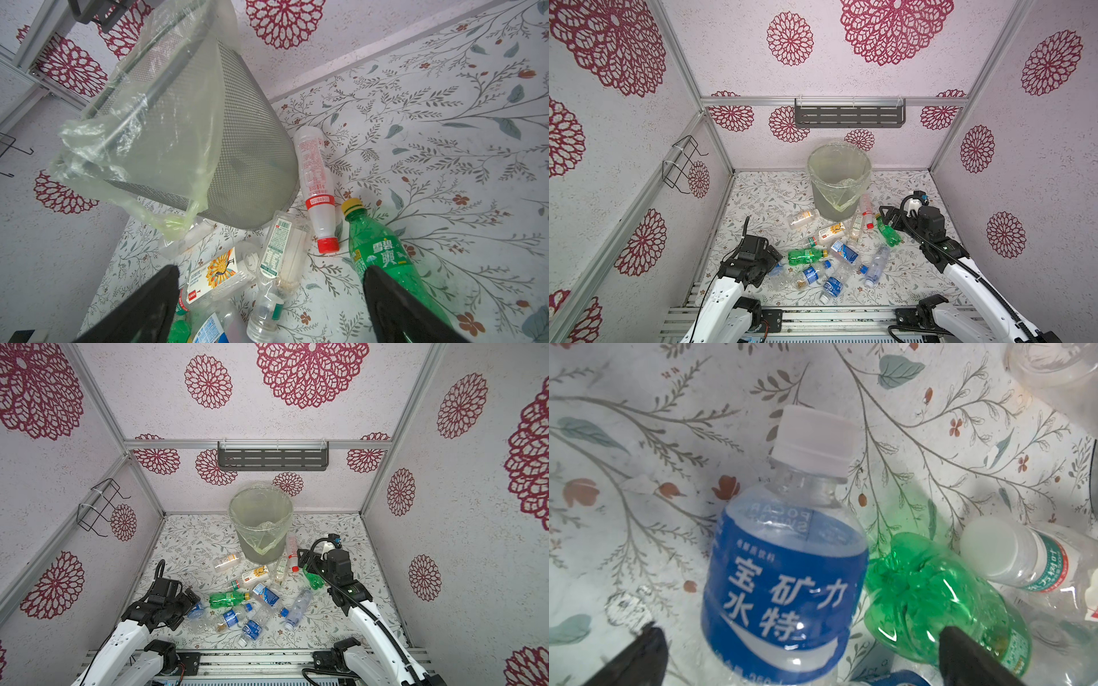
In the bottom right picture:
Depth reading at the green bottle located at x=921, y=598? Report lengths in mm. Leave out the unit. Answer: 153
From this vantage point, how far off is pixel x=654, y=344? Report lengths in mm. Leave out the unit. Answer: 102
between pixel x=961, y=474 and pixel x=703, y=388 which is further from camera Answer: pixel x=961, y=474
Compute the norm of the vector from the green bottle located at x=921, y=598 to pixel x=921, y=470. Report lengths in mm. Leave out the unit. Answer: 75
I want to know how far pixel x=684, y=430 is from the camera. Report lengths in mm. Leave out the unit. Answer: 118
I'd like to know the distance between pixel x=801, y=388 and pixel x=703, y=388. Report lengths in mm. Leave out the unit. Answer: 46
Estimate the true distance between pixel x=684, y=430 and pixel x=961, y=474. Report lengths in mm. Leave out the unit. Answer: 180
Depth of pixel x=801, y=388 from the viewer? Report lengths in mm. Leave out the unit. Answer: 135
